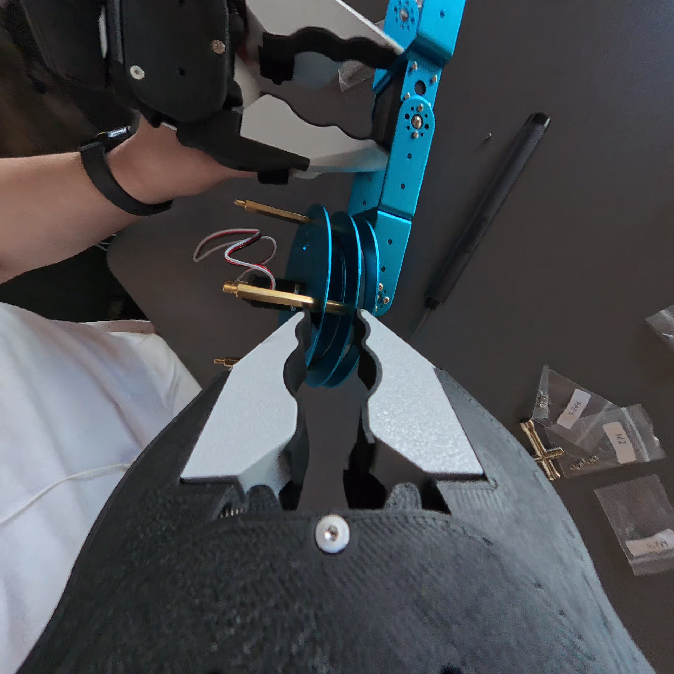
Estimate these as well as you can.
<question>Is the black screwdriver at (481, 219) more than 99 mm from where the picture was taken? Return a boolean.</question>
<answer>true</answer>
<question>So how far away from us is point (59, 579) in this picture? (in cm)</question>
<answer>15.8 cm</answer>
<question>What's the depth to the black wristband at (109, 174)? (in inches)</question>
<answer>8.2 in</answer>
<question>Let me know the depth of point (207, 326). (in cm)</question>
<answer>28.5 cm</answer>
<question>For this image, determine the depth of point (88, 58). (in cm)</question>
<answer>13.0 cm</answer>
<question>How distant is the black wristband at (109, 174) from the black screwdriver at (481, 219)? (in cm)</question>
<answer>28.2 cm</answer>
